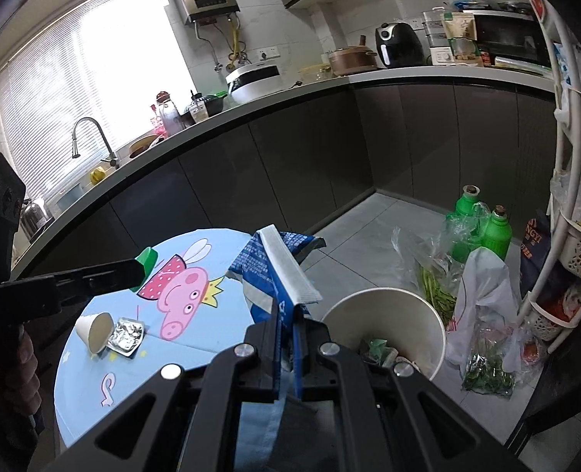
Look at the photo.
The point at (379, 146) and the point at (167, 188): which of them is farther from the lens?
point at (379, 146)

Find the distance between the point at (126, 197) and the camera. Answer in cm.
77.7

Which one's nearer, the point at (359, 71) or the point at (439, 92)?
point at (439, 92)

